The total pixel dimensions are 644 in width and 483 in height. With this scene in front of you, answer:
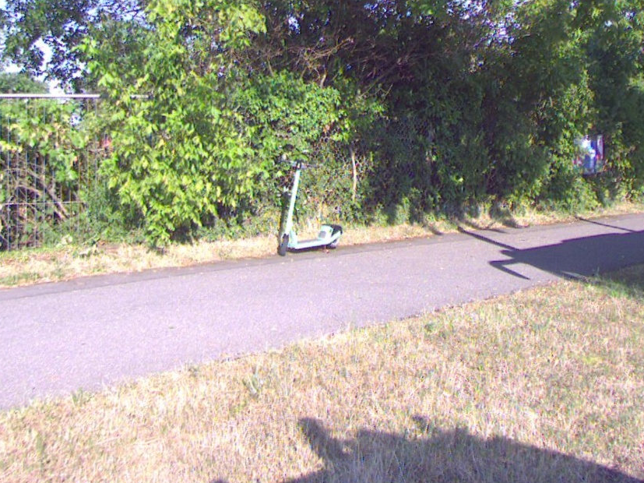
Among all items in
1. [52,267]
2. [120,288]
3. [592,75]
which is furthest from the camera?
[592,75]

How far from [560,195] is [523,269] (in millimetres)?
8275

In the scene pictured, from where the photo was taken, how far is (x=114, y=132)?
8.51m

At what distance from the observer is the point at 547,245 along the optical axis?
1173cm

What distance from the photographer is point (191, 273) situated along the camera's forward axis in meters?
8.04

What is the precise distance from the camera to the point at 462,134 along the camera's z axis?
14.3 m

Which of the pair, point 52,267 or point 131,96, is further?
point 131,96

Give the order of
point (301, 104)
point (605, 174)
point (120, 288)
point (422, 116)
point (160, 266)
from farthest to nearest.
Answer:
1. point (605, 174)
2. point (422, 116)
3. point (301, 104)
4. point (160, 266)
5. point (120, 288)

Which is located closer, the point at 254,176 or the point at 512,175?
the point at 254,176

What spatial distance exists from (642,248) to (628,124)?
9672 mm

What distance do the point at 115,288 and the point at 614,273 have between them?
583 cm

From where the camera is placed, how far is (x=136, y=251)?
869 centimetres

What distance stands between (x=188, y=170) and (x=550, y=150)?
35.7 feet

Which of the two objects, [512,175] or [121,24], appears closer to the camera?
[121,24]

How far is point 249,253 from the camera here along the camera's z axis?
939cm

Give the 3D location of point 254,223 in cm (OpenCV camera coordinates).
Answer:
(-91, -24, 1020)

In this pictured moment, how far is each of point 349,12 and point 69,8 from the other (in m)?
4.12

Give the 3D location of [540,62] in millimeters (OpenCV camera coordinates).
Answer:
(4063, -3220, 14556)

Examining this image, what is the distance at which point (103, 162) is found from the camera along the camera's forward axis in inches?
320

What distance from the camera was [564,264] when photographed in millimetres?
10051

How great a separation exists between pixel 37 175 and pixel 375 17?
19.0 feet

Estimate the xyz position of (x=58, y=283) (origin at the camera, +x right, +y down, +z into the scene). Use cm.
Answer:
(-251, 38, 723)

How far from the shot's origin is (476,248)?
11.0 metres
